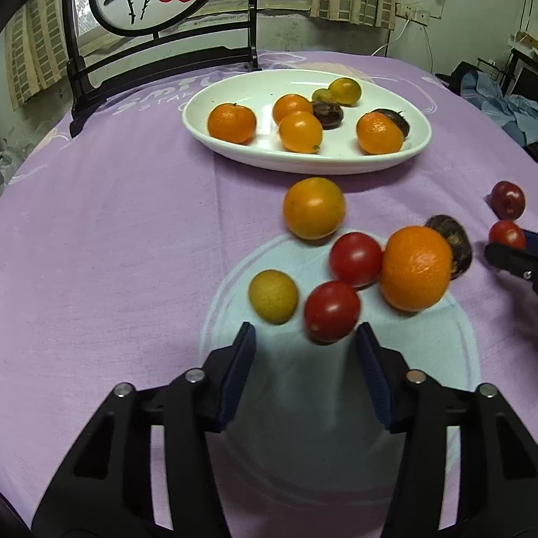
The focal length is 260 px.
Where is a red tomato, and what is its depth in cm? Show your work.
Position in the image: (333, 303)
Edge pixels: (332, 281), (332, 342)
Size in pixels = 342 − 281 = 61 px
Real size ≈ 2.8 cm
Depth = focal length × real size ÷ size in pixels = 260 × 2.8 ÷ 61 = 11.9 cm
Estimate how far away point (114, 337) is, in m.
0.113
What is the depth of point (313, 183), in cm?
14.3
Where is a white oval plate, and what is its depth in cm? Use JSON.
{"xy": [255, 90], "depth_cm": 27.7}
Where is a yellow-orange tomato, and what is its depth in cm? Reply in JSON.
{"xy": [301, 131], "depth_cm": 18.0}
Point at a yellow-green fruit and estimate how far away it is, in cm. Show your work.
Position in the image: (271, 292)
Edge pixels: (249, 285), (297, 306)
Size in pixels = √((297 − 249)² + (306 − 285)²) = 52 px
Real size ≈ 2.5 cm
Depth = focal length × real size ÷ size in pixels = 260 × 2.5 ÷ 52 = 12.5 cm
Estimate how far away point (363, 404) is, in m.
0.109
